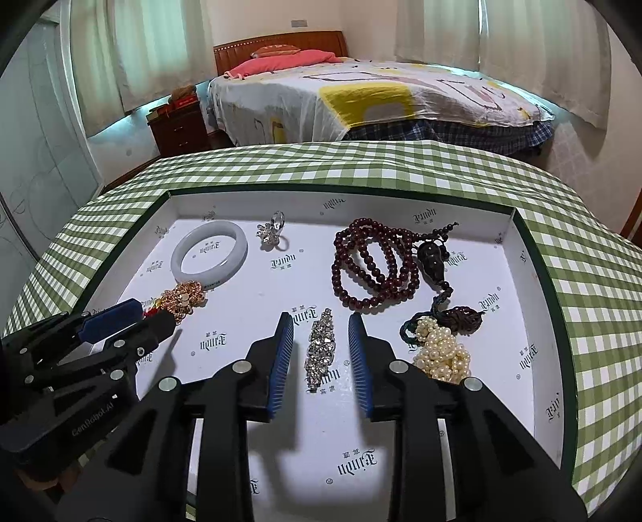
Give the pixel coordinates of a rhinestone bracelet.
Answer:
[321, 349]

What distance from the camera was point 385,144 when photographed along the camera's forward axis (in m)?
0.349

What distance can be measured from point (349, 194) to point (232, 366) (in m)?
0.146

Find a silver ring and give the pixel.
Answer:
(273,231)

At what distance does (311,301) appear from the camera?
155 millimetres

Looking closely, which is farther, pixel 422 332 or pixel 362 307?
pixel 362 307

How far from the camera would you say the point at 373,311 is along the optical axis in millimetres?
145

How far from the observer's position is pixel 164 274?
18.4cm

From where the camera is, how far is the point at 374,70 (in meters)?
0.745

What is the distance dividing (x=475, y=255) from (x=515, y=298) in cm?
4.7

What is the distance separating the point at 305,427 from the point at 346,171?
0.765ft

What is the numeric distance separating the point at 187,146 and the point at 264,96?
1551mm

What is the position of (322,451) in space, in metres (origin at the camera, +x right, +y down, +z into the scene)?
(0.001, 0.093, 0.093)

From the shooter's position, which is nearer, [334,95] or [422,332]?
[422,332]

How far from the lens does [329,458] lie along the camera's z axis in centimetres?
9.0

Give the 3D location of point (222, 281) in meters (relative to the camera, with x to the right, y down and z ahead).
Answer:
(-0.073, 0.017, 0.172)

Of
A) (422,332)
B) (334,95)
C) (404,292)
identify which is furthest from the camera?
(334,95)

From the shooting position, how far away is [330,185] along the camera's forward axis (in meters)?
0.184

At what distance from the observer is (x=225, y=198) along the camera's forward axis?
8.28 inches
